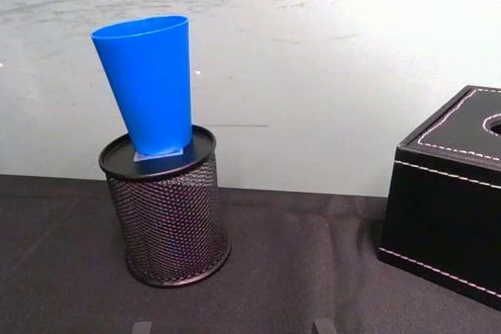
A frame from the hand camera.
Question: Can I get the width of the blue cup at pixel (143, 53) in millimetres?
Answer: about 50 mm

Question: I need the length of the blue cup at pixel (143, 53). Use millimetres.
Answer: about 94 mm

